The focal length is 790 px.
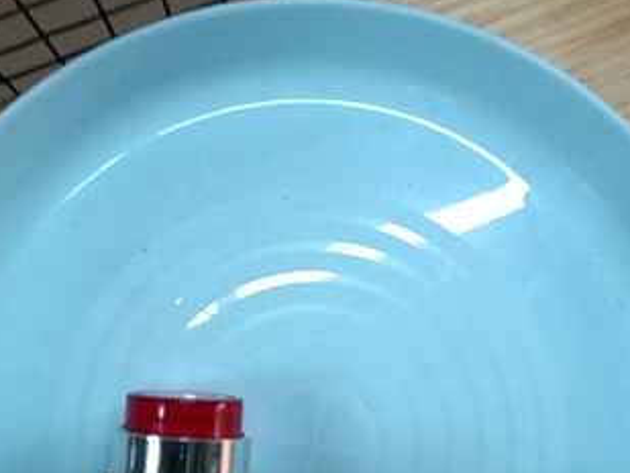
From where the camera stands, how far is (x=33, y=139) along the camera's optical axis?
0.520ft

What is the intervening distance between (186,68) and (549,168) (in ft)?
0.265

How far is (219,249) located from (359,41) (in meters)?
0.053

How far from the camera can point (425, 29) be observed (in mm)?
168

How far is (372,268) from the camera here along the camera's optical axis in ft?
0.569

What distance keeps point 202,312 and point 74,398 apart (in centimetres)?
3.3

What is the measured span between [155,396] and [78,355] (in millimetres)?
29

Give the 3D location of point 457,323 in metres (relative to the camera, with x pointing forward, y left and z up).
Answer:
(0.173, -0.031, -0.019)

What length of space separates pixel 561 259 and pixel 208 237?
3.06 inches

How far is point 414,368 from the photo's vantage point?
171 millimetres

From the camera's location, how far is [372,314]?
17.2 cm

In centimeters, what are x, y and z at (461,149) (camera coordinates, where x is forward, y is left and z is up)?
(17.8, -3.2, 1.9)

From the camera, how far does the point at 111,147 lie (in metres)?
0.168

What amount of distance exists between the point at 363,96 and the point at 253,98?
0.024 metres

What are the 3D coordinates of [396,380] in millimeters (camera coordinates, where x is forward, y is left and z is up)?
(171, -18, -31)

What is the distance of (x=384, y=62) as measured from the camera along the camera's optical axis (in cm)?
17.2

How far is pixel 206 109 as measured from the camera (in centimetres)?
17.1

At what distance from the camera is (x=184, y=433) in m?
0.142
